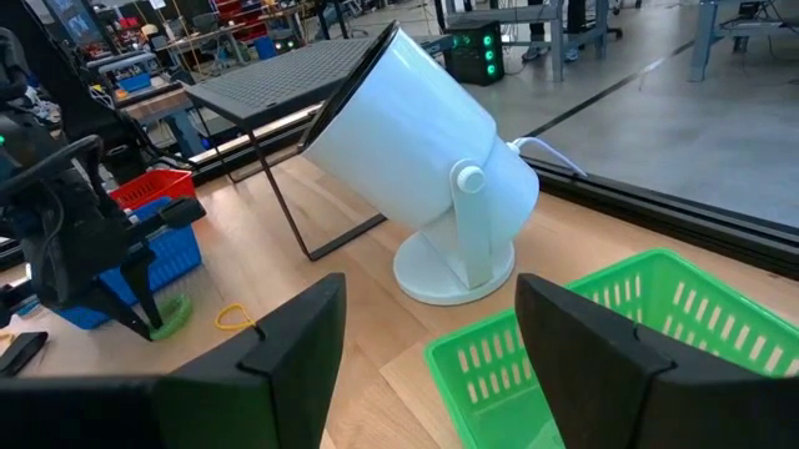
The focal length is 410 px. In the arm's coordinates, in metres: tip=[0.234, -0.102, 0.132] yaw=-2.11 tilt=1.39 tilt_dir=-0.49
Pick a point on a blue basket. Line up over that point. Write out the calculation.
Blue basket: pixel (176, 248)
Going straight down, the gripper lands: below the picture
Gap right in the picture ≈ -0.281 m
Gap up in the picture ≈ 0.268 m
Picture right, in the arm's axes = (cos(yaw), sin(yaw)) = (cos(-2.11), sin(-2.11)) = (-0.513, -0.858)
Picture up, in the arm's axes = (-sin(yaw), cos(yaw)) = (0.858, -0.513)
Move = gap right × picture right + gap up × picture up = -0.281 × (-0.513, -0.858) + 0.268 × (0.858, -0.513) = (0.374, 0.104) m
Target = tip + move = (0.234, -0.102) + (0.374, 0.104) = (0.608, 0.002) m
Length of the move = √(0.374² + 0.104²) = 0.388 m
Lined up already (within 0.02 m)? 0.388 ≥ 0.02, so no
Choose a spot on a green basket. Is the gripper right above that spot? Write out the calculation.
Green basket: pixel (653, 287)
Going straight down, the gripper lands: below the picture
Gap right in the picture ≈ 0.114 m
Gap up in the picture ≈ 0.098 m
Picture right, in the arm's axes = (cos(yaw), sin(yaw)) = (cos(-2.11), sin(-2.11)) = (-0.513, -0.858)
Picture up, in the arm's axes = (-sin(yaw), cos(yaw)) = (0.858, -0.513)
Move = gap right × picture right + gap up × picture up = 0.114 × (-0.513, -0.858) + 0.098 × (0.858, -0.513) = (0.026, -0.148) m
Target = tip + move = (0.234, -0.102) + (0.026, -0.148) = (0.260, -0.250) m
Length of the move = √(0.026² + (-0.148)²) = 0.150 m
Lined up (within 0.02 m)? 0.150 ≥ 0.02, so no
